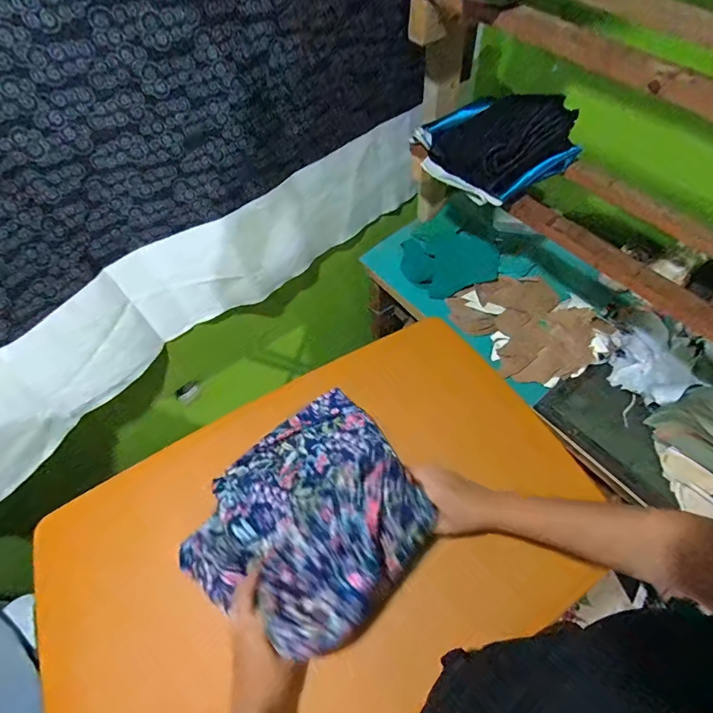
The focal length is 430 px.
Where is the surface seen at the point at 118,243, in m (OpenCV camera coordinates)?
(-0.384, -0.182, 0.687)

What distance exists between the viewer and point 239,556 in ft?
1.80

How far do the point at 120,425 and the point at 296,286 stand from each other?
0.54m

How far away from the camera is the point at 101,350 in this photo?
0.79 metres

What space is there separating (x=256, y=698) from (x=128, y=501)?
38.8cm

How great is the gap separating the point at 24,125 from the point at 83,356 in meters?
0.39

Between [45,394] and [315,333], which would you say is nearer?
[45,394]

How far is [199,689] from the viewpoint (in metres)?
0.59

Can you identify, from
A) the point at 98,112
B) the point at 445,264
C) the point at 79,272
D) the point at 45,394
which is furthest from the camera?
the point at 445,264

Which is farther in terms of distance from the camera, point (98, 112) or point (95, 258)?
point (95, 258)

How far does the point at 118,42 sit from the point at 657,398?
0.96m

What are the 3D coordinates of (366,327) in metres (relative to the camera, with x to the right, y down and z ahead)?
(0.028, -0.082, 1.211)

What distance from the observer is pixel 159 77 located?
55.6 centimetres

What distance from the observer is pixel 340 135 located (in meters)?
0.82

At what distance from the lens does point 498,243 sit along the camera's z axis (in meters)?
1.06

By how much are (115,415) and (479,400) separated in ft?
2.65

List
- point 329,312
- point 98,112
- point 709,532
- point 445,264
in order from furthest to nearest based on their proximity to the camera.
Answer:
point 329,312, point 445,264, point 98,112, point 709,532

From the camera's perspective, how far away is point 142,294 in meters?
0.80

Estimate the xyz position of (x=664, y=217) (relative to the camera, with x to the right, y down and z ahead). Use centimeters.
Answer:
(50.2, -22.7, 69.8)

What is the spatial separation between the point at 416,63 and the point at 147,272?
0.63m

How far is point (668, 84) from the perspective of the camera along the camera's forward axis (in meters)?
0.47

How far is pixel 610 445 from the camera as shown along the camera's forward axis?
2.447 feet

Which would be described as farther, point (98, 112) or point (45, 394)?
point (45, 394)
